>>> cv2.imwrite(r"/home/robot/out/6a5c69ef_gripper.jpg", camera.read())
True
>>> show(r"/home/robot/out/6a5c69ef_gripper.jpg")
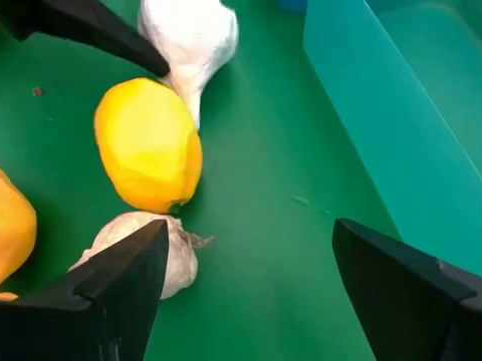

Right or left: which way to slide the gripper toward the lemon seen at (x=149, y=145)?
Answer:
left
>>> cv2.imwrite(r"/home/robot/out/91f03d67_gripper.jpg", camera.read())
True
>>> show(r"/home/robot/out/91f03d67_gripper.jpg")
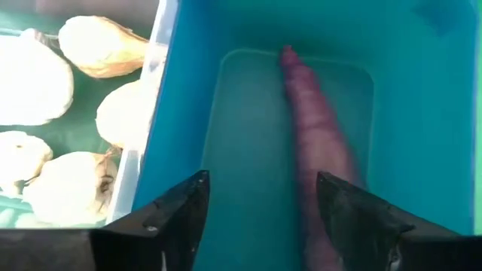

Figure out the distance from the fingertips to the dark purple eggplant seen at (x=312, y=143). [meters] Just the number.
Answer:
0.041
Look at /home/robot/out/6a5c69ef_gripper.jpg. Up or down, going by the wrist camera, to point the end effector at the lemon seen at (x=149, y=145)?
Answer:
up
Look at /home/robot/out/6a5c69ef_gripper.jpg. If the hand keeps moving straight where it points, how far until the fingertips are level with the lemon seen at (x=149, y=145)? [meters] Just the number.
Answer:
0.048
